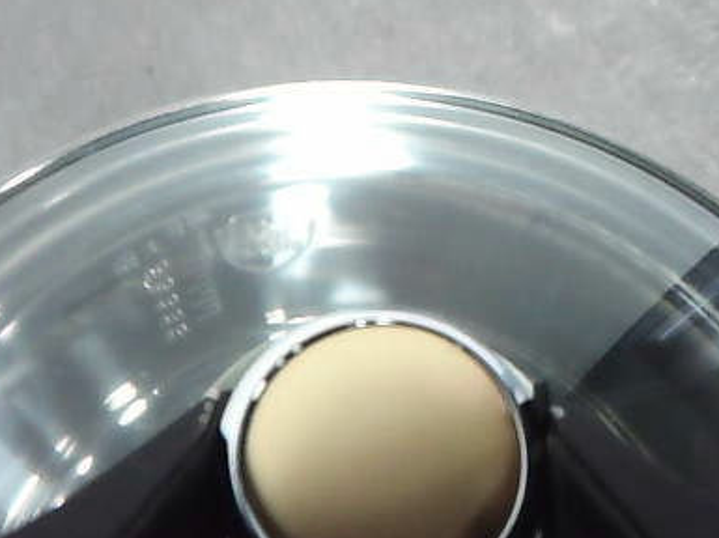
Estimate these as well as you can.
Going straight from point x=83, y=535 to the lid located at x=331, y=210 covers 5.9 in.
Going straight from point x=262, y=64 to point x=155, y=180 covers 8.4 in.
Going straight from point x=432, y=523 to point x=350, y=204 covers 5.3 in.
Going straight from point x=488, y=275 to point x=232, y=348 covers 2.8 in.
